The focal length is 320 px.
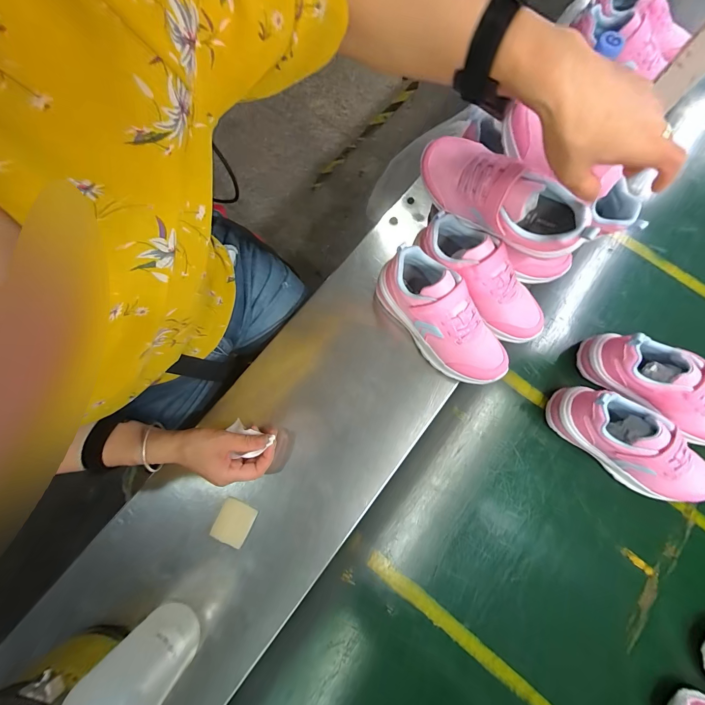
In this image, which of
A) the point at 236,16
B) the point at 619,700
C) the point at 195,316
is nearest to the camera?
the point at 236,16

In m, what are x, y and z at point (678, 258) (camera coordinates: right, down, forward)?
(0.630, -0.182, 0.614)

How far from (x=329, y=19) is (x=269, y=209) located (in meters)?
1.354

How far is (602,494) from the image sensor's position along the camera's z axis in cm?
49.0

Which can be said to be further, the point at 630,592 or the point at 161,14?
the point at 630,592

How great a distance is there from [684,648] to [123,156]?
843 millimetres

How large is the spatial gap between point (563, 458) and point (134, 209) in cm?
61.5

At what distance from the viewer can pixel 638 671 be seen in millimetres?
444

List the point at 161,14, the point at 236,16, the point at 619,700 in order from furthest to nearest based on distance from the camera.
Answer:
the point at 619,700
the point at 236,16
the point at 161,14

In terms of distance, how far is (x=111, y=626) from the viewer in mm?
426

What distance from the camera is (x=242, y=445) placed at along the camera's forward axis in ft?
1.358

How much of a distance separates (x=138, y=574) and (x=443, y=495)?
455 millimetres

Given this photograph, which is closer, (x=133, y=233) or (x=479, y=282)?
(x=133, y=233)

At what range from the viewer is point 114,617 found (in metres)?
0.433

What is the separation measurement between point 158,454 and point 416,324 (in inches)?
15.16

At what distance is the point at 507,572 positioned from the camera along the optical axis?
18.53 inches

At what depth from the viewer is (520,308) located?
46.5cm

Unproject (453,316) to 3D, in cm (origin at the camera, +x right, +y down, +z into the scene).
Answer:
(13.5, -4.8, 42.5)

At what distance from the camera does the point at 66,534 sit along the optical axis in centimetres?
87.9

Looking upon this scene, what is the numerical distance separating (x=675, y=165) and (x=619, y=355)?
276mm

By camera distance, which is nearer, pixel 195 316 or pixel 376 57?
pixel 376 57

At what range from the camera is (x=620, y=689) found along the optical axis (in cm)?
43.9

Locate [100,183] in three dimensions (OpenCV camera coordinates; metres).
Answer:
(-0.140, -0.094, 0.176)
